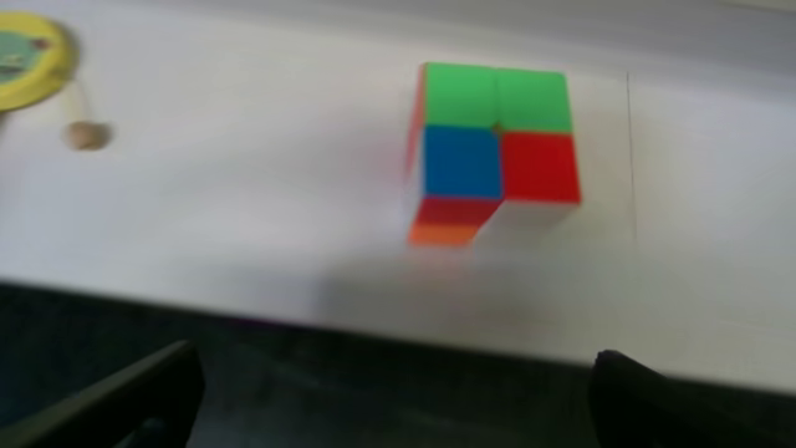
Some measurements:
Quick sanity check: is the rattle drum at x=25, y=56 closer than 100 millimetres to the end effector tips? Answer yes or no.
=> no
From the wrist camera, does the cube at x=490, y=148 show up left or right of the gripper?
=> right
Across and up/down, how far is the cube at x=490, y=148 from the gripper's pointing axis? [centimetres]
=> right: 2.9 centimetres and up: 3.5 centimetres
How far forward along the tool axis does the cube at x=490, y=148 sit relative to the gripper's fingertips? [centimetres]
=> roughly 5.4 centimetres
